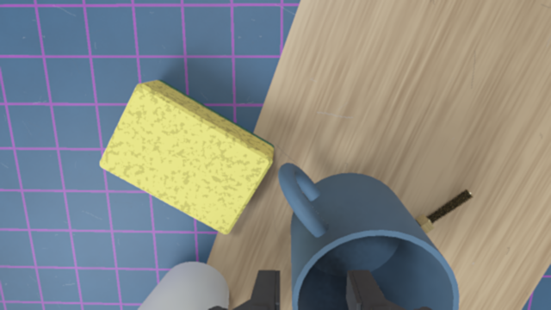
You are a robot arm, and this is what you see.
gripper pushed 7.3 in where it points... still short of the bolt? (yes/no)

No.

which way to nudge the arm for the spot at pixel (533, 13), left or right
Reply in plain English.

Right, as far as I can tell.

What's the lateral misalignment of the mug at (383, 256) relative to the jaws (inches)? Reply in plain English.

From here, 2.6 in right.

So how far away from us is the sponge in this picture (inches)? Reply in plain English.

Somewhere near 9.4 in.

